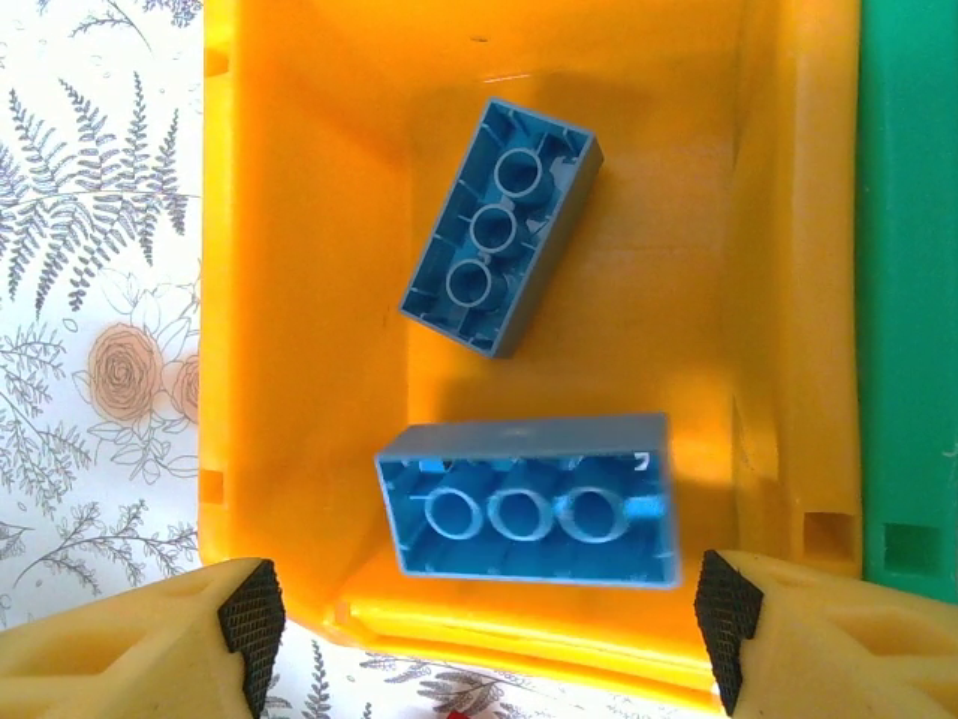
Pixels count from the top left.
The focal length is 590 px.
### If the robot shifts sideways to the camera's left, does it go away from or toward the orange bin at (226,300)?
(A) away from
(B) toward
B

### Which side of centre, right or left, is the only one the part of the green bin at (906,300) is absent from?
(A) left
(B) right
A

